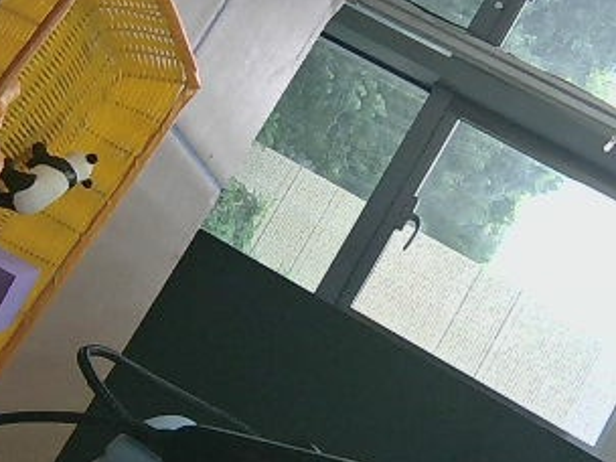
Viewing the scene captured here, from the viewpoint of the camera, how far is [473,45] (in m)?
1.464

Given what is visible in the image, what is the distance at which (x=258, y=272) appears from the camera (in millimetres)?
2412

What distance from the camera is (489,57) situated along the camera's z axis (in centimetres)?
146.3

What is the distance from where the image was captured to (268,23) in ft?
4.145

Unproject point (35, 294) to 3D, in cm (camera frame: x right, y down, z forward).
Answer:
(-25.4, 5.9, 88.6)

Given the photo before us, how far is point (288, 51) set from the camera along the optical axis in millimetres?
1410

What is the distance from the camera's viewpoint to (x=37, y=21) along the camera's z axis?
2.184ft

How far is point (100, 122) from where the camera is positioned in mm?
912

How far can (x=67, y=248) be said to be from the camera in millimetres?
894

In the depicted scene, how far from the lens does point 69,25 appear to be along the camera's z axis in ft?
2.595

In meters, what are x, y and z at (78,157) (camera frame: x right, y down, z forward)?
(-0.205, -0.066, 0.844)
